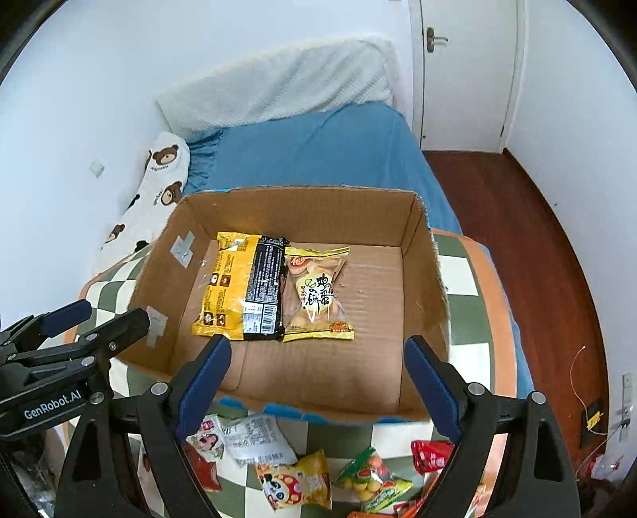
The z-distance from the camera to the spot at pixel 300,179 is 98.5 centimeters.
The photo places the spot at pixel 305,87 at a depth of 119.4 centimeters.
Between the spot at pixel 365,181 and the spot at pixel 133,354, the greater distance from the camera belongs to the spot at pixel 365,181.
